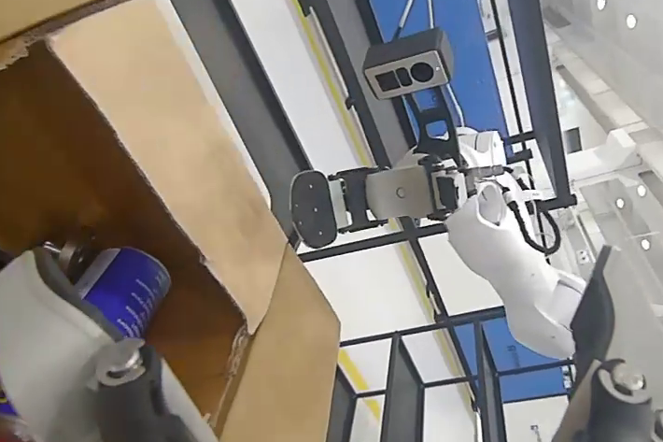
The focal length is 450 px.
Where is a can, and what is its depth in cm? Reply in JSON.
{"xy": [125, 281], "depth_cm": 28.0}
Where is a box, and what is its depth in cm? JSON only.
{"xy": [5, 90], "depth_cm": 23.5}
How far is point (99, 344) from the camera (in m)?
0.079
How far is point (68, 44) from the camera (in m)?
0.226
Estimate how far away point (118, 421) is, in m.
0.069
